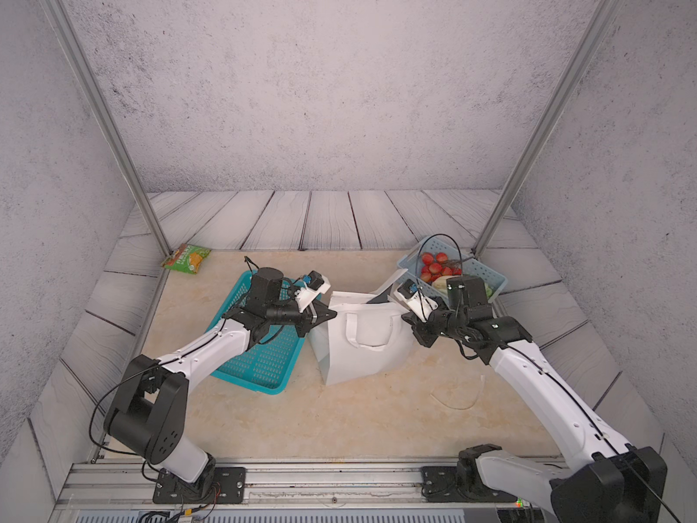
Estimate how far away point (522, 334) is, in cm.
53.9
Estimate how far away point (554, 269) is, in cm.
90.2
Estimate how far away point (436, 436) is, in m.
0.820
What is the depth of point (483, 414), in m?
0.854
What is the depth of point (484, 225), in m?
1.183
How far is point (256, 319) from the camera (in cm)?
65.7
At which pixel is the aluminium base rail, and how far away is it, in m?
(346, 482), 0.761 m
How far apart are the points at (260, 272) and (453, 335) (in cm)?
40.9
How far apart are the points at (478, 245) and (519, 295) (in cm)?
25.6
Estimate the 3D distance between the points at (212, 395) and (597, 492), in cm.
78.2
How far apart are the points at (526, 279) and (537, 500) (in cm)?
71.4
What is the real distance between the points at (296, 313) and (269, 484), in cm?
40.5
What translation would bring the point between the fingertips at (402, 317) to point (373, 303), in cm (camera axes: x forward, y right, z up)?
-1.7, -7.6, 3.5
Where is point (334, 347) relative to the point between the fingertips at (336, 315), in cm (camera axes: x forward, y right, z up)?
2.4, -0.2, -8.2
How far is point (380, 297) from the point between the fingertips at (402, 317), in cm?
8.7
